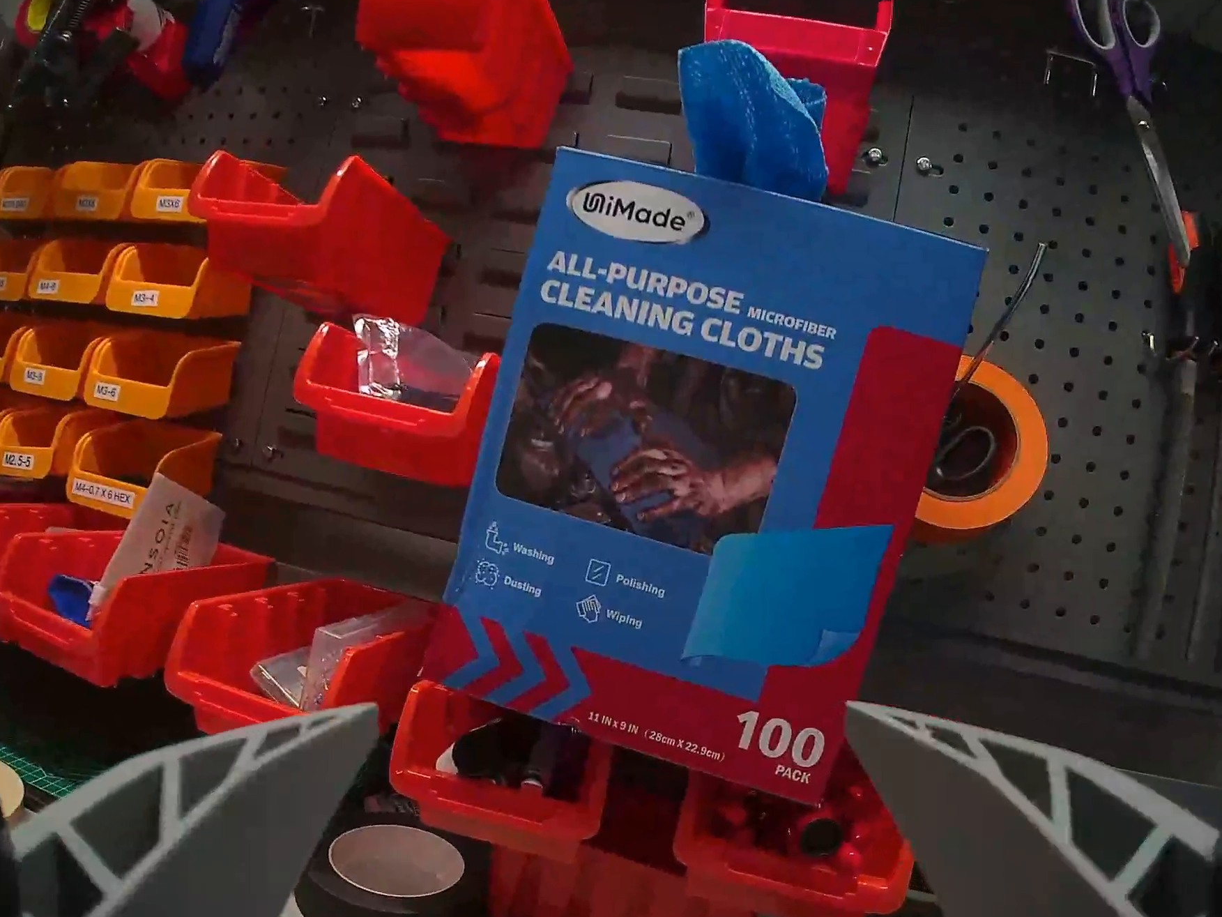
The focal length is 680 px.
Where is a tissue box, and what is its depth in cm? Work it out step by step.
Pixel: (720, 395)
Edge pixels: (621, 745), (775, 195)
Apparent size = sqrt((775 - 621)^2 + (745 - 195)^2) = 571 px
Physical size ≈ 23.3 cm
Depth = focal length * physical size / apparent size = 680 * 23.3 / 571 = 27.7 cm
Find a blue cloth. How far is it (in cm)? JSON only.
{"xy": [751, 121], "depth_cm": 27.4}
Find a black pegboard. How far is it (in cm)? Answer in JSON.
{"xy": [1036, 160], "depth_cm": 44.0}
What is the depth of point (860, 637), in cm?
26.6
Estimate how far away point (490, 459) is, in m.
0.286
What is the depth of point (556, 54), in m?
0.458
